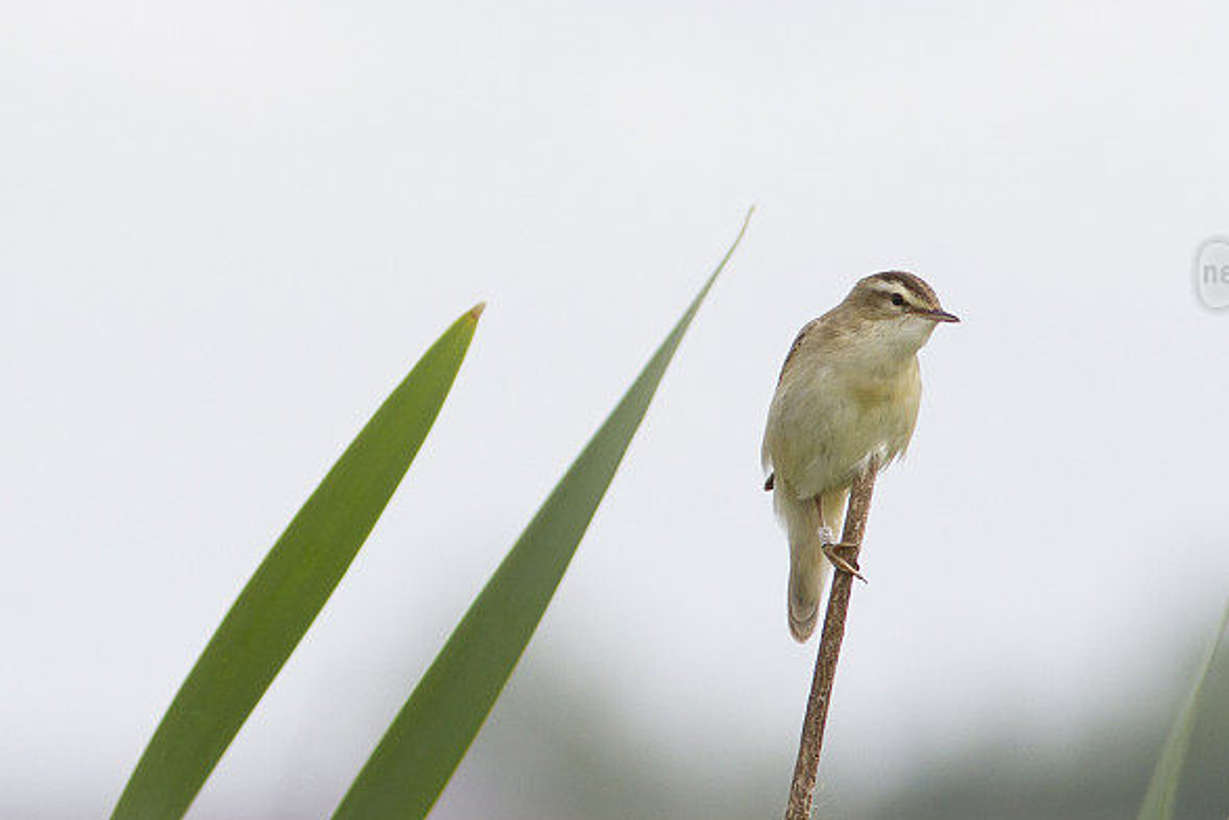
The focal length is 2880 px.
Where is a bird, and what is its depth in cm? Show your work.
Pixel: (841, 419)
Endpoints: (791, 632), (891, 268)
Size in the image = √((891 − 791)² + (632 − 268)²) = 377 px
True size ≈ 12.5 cm
Distance = focal length × true size / size in the image = 2880 × 12.5 / 377 = 95.5 cm
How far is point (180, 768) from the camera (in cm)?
61.5
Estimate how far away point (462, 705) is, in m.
0.605
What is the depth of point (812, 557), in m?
0.980
